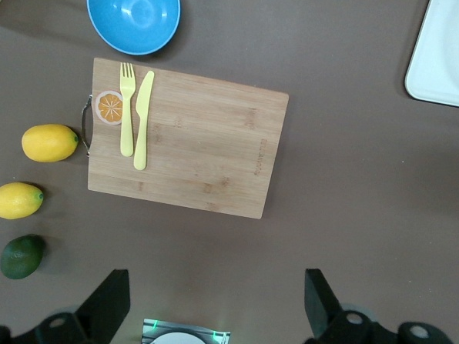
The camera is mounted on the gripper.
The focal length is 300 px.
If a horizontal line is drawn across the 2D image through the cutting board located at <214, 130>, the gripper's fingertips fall below it.
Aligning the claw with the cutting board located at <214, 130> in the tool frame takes 2.9 cm to the left and 8.7 cm up.
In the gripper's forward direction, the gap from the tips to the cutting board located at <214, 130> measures 36.4 cm.
